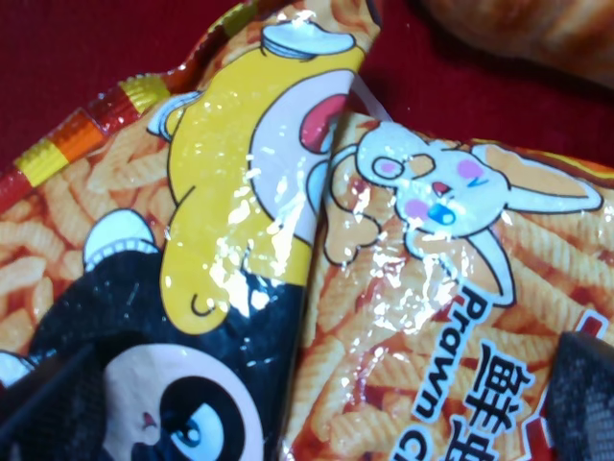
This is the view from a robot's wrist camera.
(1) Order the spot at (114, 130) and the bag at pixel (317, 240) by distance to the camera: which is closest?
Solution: The bag at pixel (317, 240)
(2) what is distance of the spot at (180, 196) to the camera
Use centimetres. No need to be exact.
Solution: 12 cm
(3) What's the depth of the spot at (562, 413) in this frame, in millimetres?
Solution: 110 mm
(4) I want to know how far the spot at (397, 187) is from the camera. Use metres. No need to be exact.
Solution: 0.13 m
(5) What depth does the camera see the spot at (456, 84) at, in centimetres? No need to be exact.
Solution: 21 cm
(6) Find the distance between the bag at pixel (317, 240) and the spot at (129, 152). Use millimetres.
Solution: 49 mm
